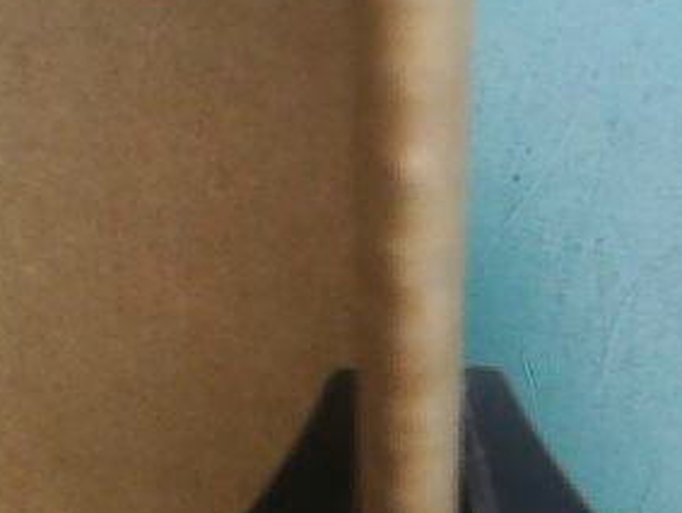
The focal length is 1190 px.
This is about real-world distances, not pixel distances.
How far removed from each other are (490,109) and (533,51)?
0.023 metres

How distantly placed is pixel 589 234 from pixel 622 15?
0.228 ft

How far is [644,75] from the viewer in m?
0.356

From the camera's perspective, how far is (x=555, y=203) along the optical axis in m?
0.355

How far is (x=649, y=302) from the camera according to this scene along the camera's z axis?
347 millimetres

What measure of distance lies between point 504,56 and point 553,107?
0.072 feet

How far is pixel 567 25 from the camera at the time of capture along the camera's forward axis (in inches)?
14.23

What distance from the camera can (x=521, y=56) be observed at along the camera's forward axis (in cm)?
36.2

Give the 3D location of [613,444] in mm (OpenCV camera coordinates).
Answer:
(78, 53, 343)

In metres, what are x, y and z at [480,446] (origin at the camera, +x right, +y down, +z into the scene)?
(0.012, 0.016, 0.105)

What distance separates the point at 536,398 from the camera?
348mm

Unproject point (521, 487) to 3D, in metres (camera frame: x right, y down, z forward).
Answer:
(0.014, 0.018, 0.096)

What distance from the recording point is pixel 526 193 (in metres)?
0.356

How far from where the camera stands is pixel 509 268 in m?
0.354

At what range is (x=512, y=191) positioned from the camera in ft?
1.171
